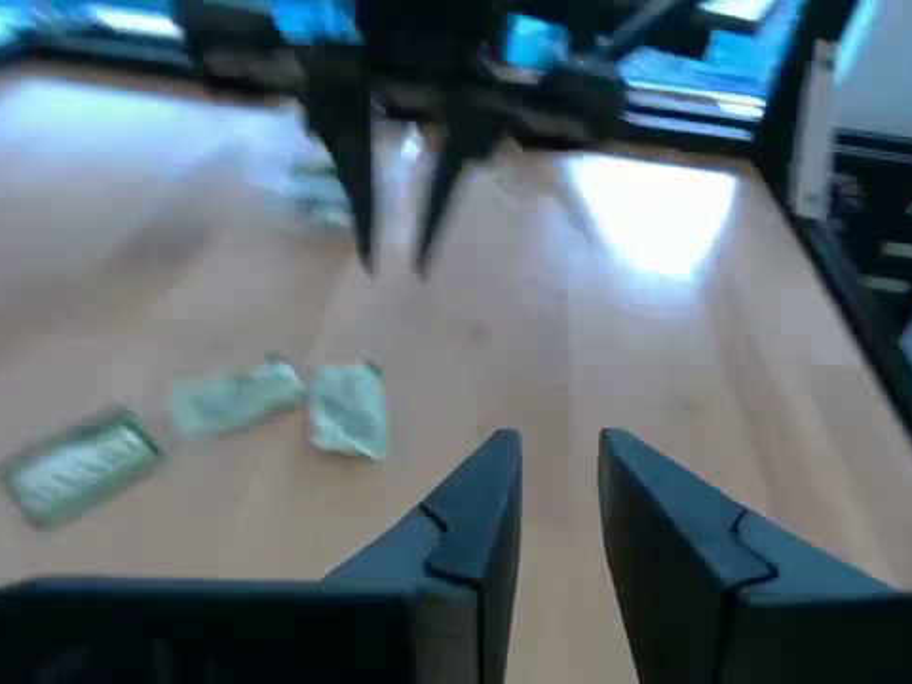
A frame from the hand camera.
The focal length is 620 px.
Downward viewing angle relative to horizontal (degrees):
41
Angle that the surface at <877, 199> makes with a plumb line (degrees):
4
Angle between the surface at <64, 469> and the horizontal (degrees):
2
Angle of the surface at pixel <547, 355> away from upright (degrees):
90
